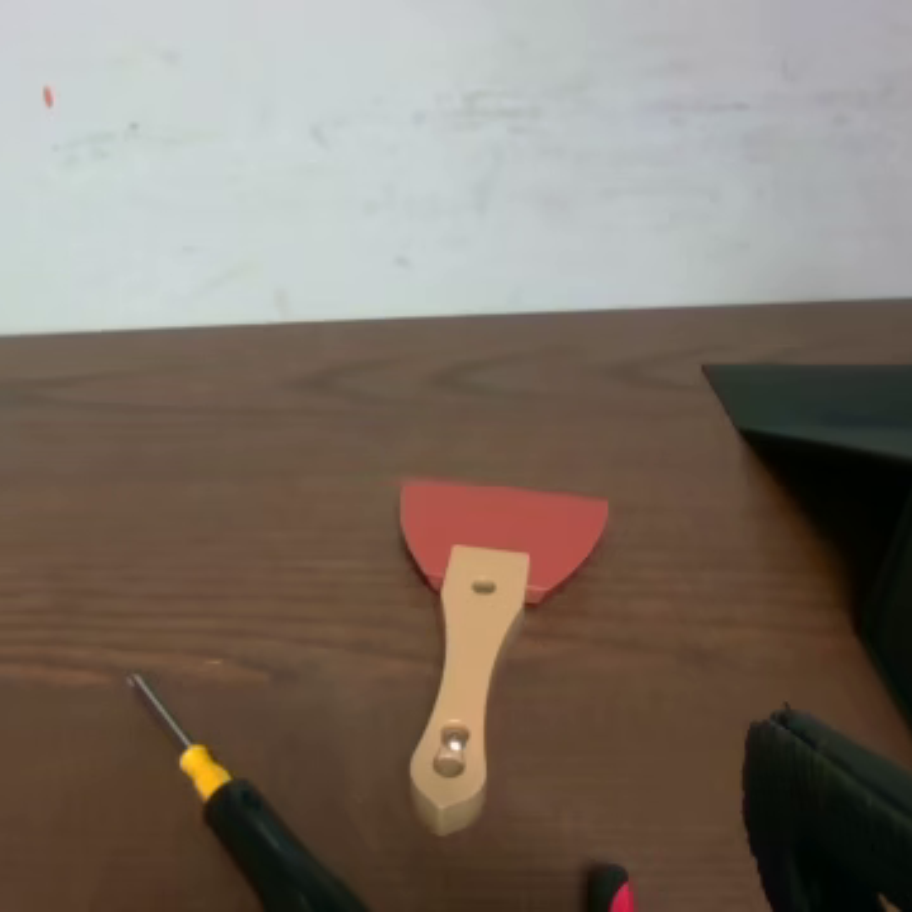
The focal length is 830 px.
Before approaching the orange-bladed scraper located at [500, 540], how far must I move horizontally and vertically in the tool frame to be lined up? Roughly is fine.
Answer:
Right 0.07 metres, down 0.12 metres.
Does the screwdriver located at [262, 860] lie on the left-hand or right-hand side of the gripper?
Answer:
Left.
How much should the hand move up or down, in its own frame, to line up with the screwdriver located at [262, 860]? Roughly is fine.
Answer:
Down 0.14 metres.
